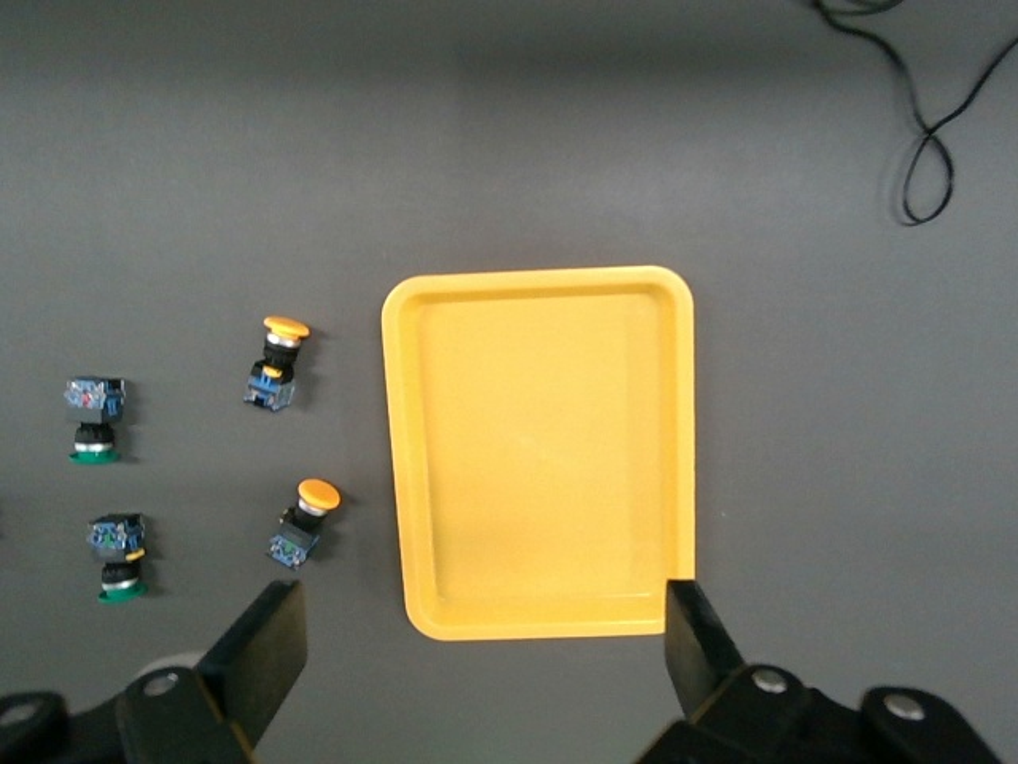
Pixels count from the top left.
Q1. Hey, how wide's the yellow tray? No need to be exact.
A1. 26 cm

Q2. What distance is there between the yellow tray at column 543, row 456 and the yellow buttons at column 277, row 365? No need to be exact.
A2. 25 cm

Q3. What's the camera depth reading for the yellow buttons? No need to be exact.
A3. 54 cm

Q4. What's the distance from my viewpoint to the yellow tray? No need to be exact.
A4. 57 cm

